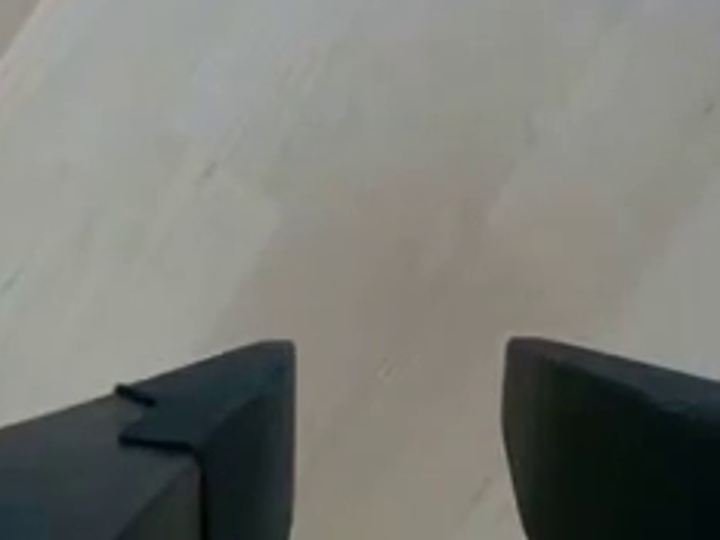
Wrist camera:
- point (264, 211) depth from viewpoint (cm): 29.0
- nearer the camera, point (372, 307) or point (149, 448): point (149, 448)
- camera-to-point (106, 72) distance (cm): 28.1
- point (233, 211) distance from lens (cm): 28.9
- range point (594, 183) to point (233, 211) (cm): 10.7
